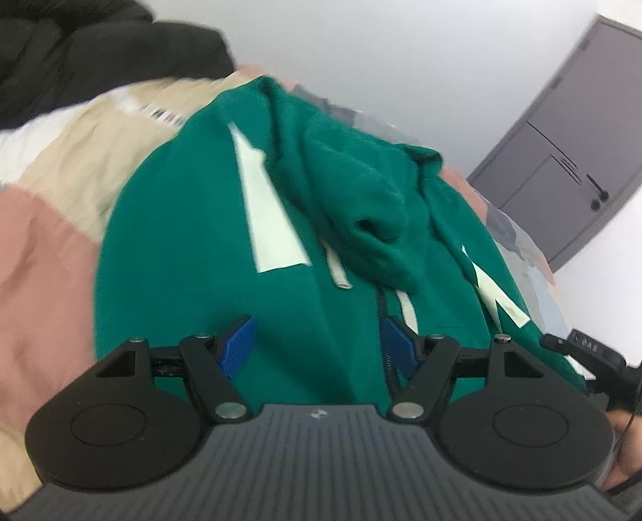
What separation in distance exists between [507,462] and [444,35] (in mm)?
1779

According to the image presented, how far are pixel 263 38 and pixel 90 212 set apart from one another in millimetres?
1500

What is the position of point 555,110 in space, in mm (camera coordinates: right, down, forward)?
(1387, -897, 1235)

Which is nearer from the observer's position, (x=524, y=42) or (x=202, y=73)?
(x=202, y=73)

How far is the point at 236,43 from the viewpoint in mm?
1231

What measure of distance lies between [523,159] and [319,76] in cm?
127.9

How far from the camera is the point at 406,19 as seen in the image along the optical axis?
113.0cm

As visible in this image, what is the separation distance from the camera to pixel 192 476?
42mm

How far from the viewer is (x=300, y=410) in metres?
0.063

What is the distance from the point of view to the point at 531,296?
2.001 ft

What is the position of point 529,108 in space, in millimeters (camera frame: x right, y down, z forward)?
(1312, -972, 1411)

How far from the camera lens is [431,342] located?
0.331 ft

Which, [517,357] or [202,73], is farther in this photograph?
[202,73]

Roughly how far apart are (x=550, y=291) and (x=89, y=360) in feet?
3.335

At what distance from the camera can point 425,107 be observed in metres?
1.506

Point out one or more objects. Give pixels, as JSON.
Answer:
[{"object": "rumpled green zip-up fleece hoodie", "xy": [193, 249]}]

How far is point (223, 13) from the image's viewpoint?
3.574ft
